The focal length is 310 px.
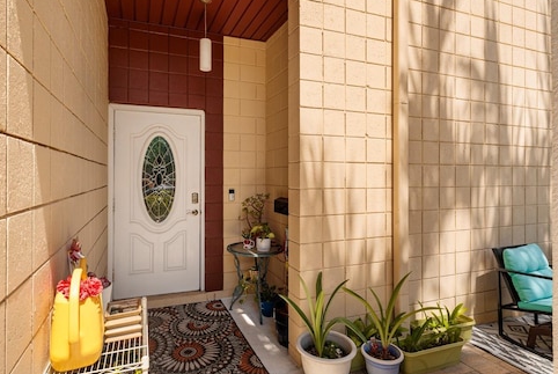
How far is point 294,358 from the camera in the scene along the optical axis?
2178 millimetres

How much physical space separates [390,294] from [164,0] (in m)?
2.98

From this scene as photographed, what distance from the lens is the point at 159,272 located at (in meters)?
3.05

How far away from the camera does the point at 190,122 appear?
10.3 ft

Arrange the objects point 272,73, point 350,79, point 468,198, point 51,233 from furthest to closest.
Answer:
point 272,73
point 468,198
point 350,79
point 51,233

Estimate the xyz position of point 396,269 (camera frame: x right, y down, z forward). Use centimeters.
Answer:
(84, 59, 230)

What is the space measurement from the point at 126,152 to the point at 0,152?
2.45 m

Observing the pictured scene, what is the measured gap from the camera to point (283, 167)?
10.0 feet

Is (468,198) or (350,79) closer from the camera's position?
(350,79)

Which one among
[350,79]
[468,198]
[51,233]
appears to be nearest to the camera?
[51,233]

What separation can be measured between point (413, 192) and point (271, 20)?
2042 millimetres

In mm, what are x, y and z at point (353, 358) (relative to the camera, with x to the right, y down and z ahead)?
(463, 1080, 2022)

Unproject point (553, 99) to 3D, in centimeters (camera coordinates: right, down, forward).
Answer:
(57, -18, 67)

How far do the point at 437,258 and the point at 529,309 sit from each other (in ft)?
2.36

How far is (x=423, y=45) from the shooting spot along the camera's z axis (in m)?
2.45

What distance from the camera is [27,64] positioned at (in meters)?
0.77

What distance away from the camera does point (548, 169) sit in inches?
123

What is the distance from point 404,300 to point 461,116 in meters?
1.57

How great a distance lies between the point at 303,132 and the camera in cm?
204

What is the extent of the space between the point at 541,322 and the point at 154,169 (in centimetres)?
380

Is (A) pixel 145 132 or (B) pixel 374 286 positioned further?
(A) pixel 145 132

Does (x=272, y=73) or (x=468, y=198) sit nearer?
(x=468, y=198)

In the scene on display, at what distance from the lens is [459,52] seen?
2603 millimetres
